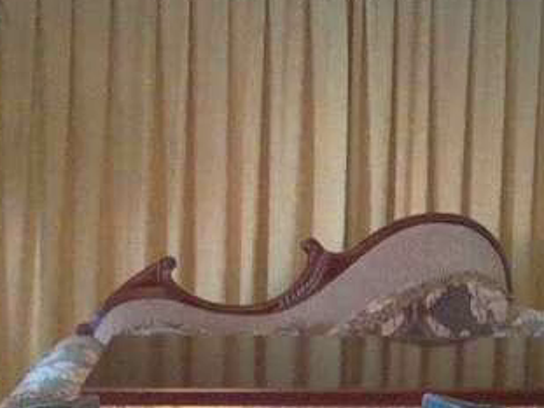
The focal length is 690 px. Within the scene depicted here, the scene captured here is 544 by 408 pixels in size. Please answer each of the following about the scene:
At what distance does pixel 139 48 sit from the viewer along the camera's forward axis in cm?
314.6

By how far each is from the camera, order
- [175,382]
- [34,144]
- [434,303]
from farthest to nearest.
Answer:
[34,144] → [434,303] → [175,382]

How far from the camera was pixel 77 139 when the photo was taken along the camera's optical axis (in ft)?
10.170

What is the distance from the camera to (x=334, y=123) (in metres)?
3.239

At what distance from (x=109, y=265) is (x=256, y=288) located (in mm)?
687

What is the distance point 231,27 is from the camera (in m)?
3.210

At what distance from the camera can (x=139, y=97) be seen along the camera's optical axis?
314.0 centimetres

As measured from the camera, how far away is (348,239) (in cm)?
325.4

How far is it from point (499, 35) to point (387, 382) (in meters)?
2.688

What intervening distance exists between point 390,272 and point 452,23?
4.535 feet

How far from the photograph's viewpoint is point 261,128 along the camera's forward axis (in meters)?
3.234

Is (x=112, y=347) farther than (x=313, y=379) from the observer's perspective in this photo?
Yes

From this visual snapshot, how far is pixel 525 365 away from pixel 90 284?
7.364ft

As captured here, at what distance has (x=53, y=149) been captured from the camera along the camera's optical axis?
3.082 meters

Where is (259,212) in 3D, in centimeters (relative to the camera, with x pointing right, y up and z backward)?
(-6.1, -4.4, -322.4)

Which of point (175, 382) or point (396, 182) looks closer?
point (175, 382)

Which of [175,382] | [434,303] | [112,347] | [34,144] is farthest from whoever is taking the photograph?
[34,144]

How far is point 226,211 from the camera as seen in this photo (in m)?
3.191

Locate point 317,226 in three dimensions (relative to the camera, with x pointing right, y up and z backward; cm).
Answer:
(20.7, -10.9, -321.9)

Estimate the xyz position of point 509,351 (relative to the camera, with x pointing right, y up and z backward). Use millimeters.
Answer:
(472, -294, -1382)

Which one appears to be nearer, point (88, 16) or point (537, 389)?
point (537, 389)

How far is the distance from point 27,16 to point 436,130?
1967 millimetres

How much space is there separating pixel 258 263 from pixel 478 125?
4.107ft
